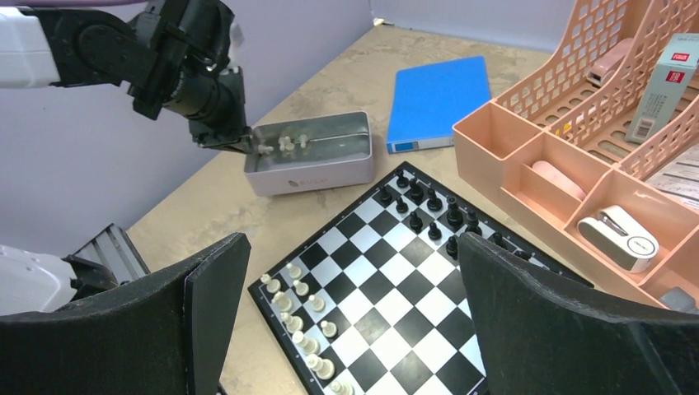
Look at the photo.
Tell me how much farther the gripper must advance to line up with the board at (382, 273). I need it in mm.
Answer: approximately 117 millimeters
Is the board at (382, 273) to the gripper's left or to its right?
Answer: right
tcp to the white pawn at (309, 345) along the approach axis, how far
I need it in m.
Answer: approximately 0.038 meters
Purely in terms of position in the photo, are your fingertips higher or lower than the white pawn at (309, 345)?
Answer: higher
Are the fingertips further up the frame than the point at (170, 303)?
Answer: yes
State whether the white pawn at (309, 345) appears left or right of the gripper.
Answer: left
